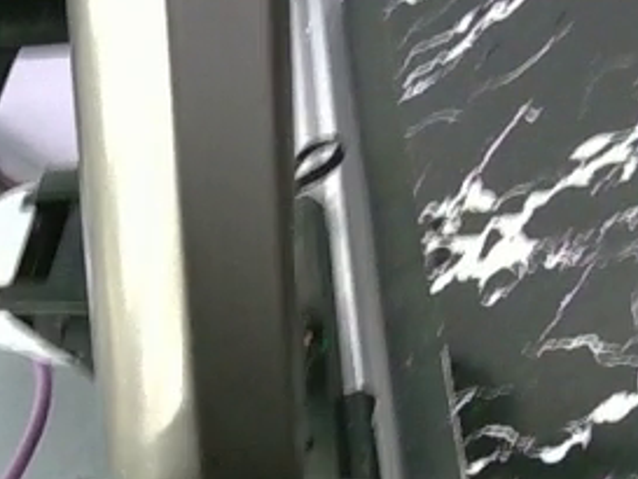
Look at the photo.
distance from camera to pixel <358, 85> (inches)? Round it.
I'd estimate 21 in.
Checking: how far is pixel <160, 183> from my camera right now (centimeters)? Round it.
10 cm or so.
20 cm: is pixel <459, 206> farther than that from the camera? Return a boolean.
true
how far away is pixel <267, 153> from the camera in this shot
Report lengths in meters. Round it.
It's 0.10 m away.
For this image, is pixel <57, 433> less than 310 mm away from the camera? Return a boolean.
false
